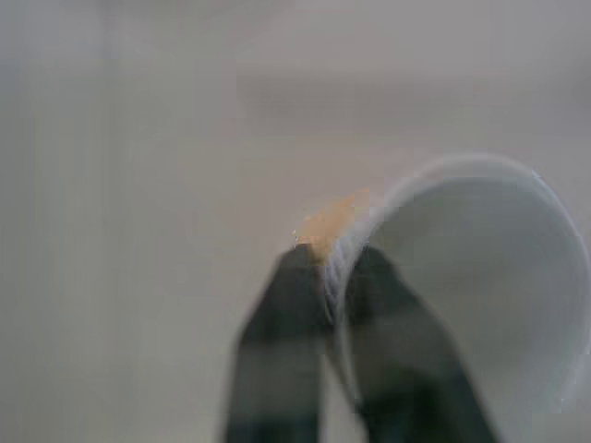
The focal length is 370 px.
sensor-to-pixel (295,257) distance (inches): 3
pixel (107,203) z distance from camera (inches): 6
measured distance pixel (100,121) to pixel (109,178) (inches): 1
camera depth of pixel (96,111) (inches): 6
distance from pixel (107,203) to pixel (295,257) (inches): 4
